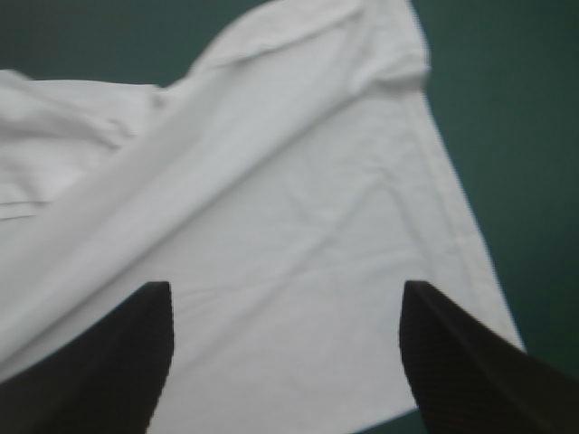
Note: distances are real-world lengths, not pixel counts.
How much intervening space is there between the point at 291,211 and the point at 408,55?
0.676ft

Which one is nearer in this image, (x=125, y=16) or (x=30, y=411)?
(x=30, y=411)

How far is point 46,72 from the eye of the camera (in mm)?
388

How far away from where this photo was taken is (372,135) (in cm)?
43.3

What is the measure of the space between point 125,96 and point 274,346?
0.25 meters

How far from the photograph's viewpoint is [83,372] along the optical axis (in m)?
0.07

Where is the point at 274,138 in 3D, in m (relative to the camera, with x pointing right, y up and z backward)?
(-0.010, 0.051, -0.406)

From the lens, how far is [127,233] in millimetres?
353

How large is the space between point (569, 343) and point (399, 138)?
0.23m

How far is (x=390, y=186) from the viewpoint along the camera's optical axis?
0.42m

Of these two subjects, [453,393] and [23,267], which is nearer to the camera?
[453,393]

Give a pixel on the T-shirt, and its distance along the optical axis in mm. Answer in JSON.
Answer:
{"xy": [298, 199], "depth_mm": 399}

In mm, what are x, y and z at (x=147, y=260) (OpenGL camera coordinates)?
(-110, -53, -356)

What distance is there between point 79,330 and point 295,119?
0.25 metres

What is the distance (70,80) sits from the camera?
387mm

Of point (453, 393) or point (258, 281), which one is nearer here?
point (453, 393)

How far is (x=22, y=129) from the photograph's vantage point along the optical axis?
1.175ft

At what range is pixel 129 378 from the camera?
9.1 cm
